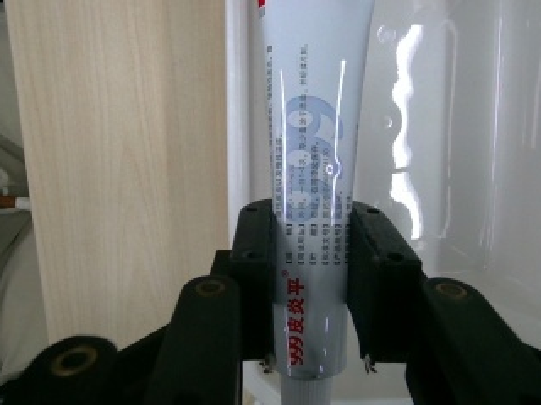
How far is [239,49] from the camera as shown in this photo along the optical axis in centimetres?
24.1

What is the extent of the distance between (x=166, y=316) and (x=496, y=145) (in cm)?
25.9

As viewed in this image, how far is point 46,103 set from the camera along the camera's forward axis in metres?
0.24

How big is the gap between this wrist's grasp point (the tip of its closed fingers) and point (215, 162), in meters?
0.15

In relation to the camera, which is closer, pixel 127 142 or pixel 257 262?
pixel 257 262

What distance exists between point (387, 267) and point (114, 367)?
0.172 ft

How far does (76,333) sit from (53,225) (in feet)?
0.26

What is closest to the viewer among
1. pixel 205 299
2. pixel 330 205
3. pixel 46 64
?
pixel 205 299

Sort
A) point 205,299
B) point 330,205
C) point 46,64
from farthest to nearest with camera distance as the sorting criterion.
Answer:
point 46,64 → point 330,205 → point 205,299

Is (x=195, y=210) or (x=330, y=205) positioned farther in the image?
(x=195, y=210)

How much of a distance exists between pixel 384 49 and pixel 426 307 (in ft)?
0.71

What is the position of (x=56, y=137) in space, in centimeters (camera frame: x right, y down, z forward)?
(-14.3, -4.4, 24.5)

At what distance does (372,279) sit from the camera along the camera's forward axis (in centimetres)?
7.7

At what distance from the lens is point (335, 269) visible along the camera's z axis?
0.09 metres

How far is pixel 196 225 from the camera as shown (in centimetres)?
25.2

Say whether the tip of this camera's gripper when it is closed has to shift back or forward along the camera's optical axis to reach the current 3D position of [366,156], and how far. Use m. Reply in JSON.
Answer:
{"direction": "forward", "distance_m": 0.138}

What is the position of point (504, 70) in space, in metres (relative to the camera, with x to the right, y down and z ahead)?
(0.158, -0.090, 0.246)

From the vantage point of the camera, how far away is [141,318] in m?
0.26

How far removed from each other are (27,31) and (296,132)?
0.24 m

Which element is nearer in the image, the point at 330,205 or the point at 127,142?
the point at 330,205

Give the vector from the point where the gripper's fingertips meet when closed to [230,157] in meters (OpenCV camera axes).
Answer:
(-0.036, -0.039, 0.135)

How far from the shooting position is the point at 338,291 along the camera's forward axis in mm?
94

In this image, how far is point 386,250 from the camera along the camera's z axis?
0.08 m

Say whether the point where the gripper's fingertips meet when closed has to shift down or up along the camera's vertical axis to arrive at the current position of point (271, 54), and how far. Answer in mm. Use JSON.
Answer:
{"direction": "up", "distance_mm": 43}

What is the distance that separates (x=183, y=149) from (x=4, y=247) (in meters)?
0.22

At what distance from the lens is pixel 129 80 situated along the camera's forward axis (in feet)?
0.79

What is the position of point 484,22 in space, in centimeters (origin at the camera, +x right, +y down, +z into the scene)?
(14.2, -12.0, 24.3)
